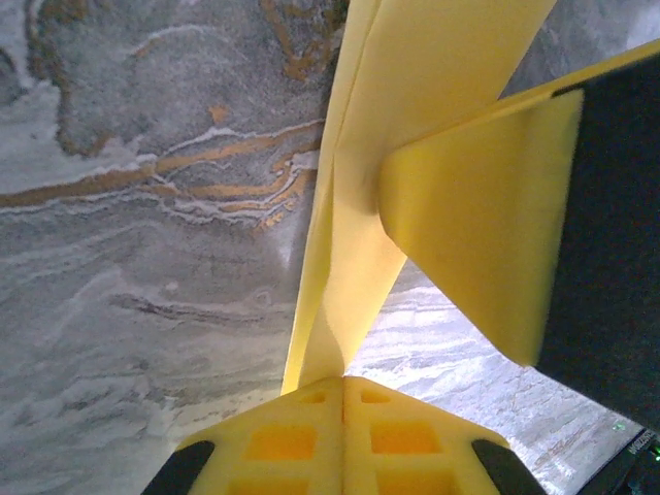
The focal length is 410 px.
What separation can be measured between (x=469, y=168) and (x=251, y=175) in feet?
0.113

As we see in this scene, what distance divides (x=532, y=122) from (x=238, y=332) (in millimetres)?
60

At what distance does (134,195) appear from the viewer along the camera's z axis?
5.8 cm

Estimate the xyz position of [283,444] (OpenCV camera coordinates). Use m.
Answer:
(-0.009, 0.034, 0.070)

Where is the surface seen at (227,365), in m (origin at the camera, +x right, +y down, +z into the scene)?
(-0.021, 0.023, 0.078)

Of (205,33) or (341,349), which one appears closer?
(205,33)

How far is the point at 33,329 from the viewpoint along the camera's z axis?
57 millimetres

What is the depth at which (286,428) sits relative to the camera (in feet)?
0.228

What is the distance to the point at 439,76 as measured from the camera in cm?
8.0

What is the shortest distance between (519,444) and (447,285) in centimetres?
16.5

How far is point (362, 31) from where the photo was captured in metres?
0.068

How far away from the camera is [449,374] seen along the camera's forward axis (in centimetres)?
12.7

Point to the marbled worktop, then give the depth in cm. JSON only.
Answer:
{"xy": [135, 290], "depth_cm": 6.3}

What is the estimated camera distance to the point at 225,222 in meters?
0.067

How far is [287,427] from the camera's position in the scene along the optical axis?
0.070 meters

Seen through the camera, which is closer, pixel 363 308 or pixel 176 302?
pixel 176 302

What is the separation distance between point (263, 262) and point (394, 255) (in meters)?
0.030

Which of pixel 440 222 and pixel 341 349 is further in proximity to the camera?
pixel 341 349
